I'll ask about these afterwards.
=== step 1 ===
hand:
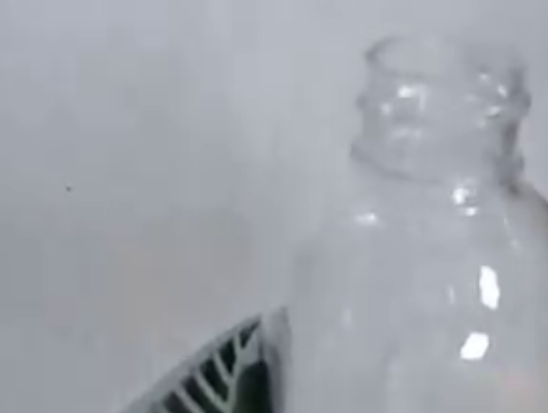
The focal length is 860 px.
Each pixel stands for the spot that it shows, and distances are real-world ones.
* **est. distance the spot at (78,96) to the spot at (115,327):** 6.2 cm
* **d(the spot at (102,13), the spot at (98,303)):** 7.7 cm
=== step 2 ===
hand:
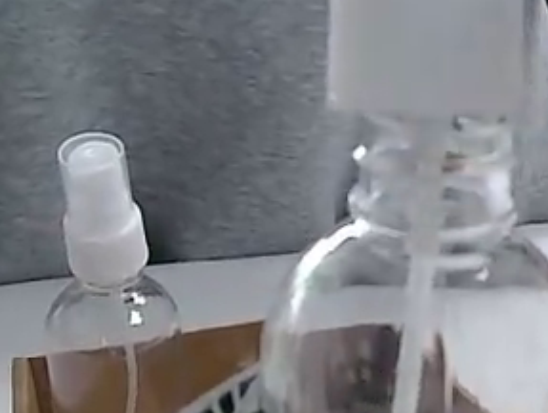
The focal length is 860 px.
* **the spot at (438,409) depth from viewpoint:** 10.8 cm
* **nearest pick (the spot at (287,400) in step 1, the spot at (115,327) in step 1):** The spot at (287,400) in step 1
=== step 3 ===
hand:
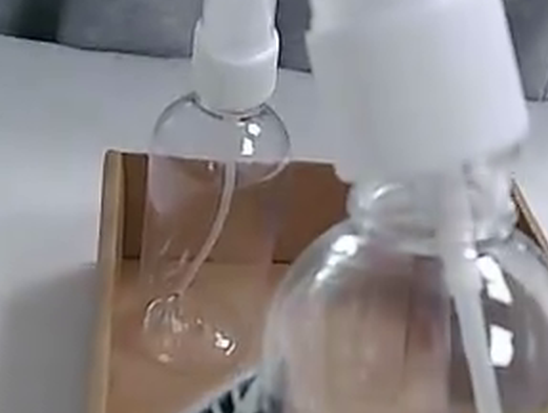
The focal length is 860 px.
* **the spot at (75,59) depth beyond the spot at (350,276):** 41.5 cm
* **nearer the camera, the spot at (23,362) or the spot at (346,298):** The spot at (346,298)
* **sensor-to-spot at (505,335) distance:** 9.8 cm
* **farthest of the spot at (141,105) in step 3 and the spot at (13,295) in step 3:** The spot at (141,105) in step 3
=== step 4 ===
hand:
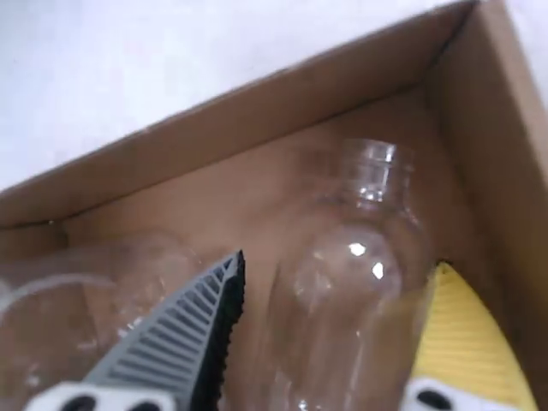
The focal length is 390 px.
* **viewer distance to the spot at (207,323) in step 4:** 9.9 cm
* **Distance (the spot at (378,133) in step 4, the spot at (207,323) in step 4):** 9.2 cm
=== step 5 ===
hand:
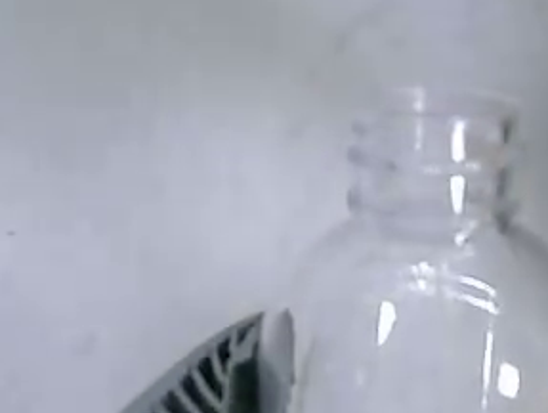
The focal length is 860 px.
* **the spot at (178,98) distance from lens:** 16.8 cm
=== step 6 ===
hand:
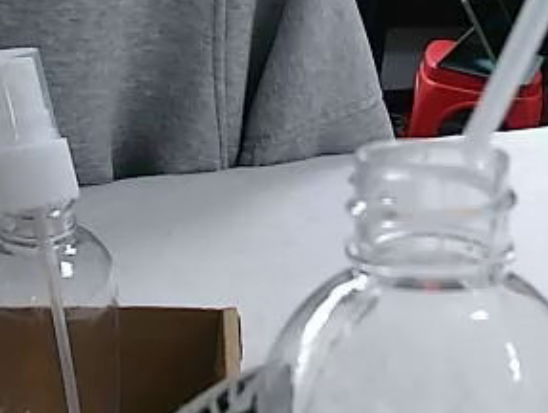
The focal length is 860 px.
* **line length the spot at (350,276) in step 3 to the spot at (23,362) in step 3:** 29.3 cm
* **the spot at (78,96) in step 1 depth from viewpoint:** 23.1 cm
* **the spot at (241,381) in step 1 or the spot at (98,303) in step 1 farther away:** The spot at (98,303) in step 1
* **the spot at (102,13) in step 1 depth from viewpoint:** 23.7 cm
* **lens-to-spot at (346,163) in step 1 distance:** 21.5 cm
